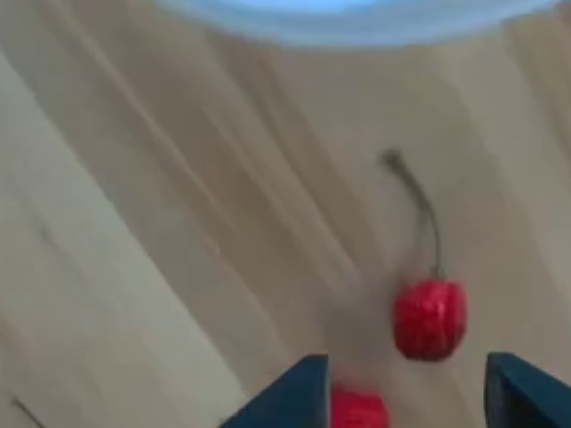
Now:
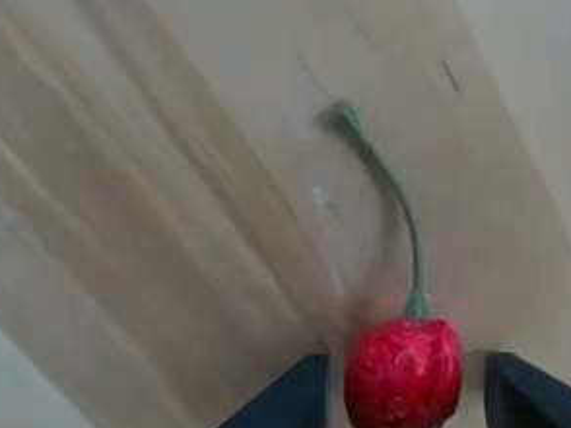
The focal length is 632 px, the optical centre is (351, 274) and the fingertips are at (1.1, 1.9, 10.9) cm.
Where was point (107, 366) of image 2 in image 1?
[236, 314]
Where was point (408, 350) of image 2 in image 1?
[433, 300]
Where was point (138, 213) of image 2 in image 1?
[267, 214]
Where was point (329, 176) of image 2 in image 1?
[384, 194]
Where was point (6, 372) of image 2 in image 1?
[170, 318]
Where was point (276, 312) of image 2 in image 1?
[349, 279]
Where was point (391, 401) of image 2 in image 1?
[421, 333]
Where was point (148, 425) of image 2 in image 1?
[259, 353]
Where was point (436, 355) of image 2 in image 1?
[450, 303]
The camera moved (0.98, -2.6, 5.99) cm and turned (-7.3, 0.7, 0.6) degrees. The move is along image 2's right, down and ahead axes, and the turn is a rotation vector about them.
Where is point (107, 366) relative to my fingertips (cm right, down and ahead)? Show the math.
Match in image 1: (236, 314)
Lens distortion: small
Without the rotation = (236, 314) rotated by (7.3, -0.7, -0.6) degrees = (228, 235)
Shift in y = 235 - 366 = -131 px
Pixels from centre = 235 - 274 = -39 px
Depth = (focal length × move down - pixels from centre × move ahead) / shift = (632 × (-2.6) - (-39) × 5.99) / (-131) = (-1643.2 - (-233.61)) / (-131) = -1409.59 / (-131) = 10.8 cm
Right of the camera = (x - centre x) × depth / focal length = (107 - 351) × 10.8 / 632 = -4.2 cm
Down from the camera = (y - centre y) × depth / focal length = (366 - 274) × 10.8 / 632 = 1.6 cm
Offset = (right, down, depth) - fingertips = (-4.2, 1.6, 10.8) - (1.1, 1.9, 10.9) = (-5.3, -0.3, -0.1) cm
Would the fingertips close on that exact spot? no
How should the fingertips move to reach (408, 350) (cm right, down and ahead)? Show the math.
Match in image 1: (433, 300)
Lens distortion: small
Without the rotation = (433, 300) rotated by (7.3, -0.7, -0.6) degrees = (425, 219)
Shift in y = 219 - 350 = -131 px
Pixels from centre = 219 - 274 = -55 px
Depth = (focal length × move down - pixels from centre × move ahead) / shift = (632 × (-2.6) - (-55) × 5.99) / (-131) = (-1643.2 - (-329.45)) / (-131) = -1313.75 / (-131) = 10.0 cm
Right of the camera = (x - centre x) × depth / focal length = (408 - 351) × 10.0 / 632 = 0.9 cm
Down from the camera = (y - centre y) × depth / focal length = (350 - 274) × 10.0 / 632 = 1.2 cm
Offset = (right, down, depth) - fingertips = (0.9, 1.2, 10.0) - (1.1, 1.9, 10.9) = (-0.2, -0.7, -0.9) cm
Would the fingertips close on that exact spot? yes
